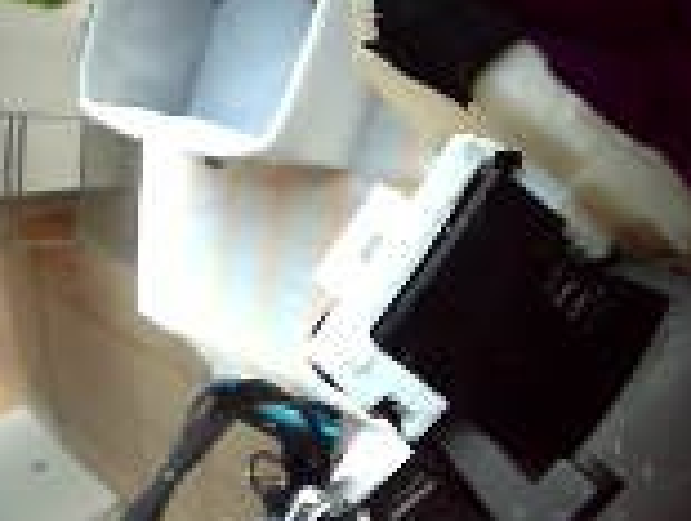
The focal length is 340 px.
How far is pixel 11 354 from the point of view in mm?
2421

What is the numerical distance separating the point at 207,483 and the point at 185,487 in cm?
26.4

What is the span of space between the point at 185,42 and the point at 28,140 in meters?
1.184

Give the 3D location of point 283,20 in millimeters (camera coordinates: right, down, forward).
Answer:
(-51, -261, 318)

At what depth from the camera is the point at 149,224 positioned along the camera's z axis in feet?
1.411

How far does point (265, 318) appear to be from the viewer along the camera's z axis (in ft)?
1.315

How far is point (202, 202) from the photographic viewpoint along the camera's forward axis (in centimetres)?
39.7

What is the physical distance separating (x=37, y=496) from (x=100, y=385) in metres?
1.733

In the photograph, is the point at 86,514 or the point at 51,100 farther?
the point at 86,514

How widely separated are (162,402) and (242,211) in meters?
1.780

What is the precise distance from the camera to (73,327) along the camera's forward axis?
1.819m

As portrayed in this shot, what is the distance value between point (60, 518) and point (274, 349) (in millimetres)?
3459

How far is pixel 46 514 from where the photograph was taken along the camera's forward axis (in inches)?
68.12

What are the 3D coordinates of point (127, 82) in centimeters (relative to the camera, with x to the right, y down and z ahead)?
(-21.0, -19.0, 27.2)

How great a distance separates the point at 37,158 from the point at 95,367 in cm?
155.1

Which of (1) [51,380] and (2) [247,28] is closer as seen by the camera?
(2) [247,28]

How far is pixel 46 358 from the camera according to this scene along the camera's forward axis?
2088 millimetres

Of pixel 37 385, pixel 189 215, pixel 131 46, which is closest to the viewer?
pixel 131 46

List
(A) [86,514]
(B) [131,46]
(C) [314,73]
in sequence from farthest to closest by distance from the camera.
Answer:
(A) [86,514]
(B) [131,46]
(C) [314,73]

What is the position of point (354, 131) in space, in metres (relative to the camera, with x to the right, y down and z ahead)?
(0.012, -0.113, 0.294)

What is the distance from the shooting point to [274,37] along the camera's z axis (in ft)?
1.067

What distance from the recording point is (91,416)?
1.993 m

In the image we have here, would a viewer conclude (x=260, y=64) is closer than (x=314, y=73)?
No
